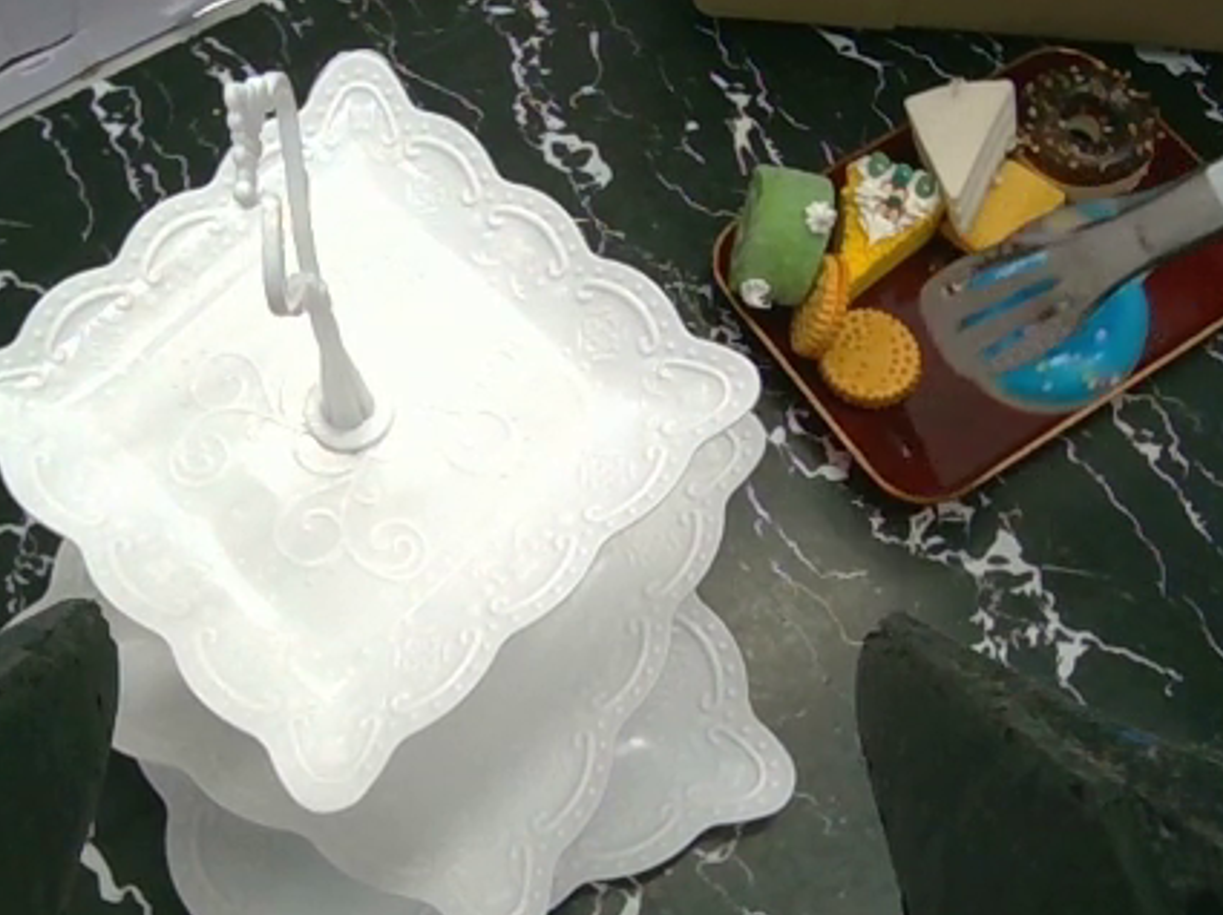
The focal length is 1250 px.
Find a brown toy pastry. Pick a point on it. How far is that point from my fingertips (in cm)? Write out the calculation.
Where the fingertips would meet: at (481, 624), depth: about 14.9 cm
Brown toy pastry: at (876, 355), depth: about 57.4 cm
Ahead = object depth - fingertip depth = 57.4 - 14.9 = 42.5 cm
Right of the fingertips: about 17.6 cm
Down from the fingertips: about -7.3 cm
Distance = sqrt(ahead^2 + right^2 + down^2) = sqrt(42.5^2 + 17.6^2 + (-7.3)^2) = 46.6 cm
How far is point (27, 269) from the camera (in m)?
0.623
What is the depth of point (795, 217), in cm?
54.9
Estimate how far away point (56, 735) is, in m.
0.130
